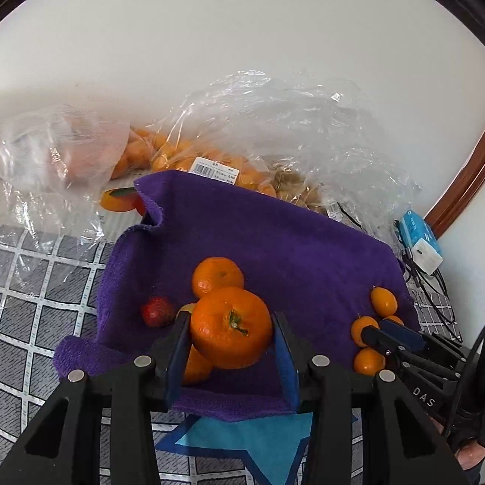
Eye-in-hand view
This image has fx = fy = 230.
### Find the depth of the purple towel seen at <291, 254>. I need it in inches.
Estimated at 9.8 in.

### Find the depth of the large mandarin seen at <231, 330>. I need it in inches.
Estimated at 3.9 in.

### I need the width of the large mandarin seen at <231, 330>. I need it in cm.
I'd say 4.0 cm.

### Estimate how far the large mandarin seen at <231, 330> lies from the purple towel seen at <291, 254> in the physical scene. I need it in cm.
That's roughly 16.8 cm.

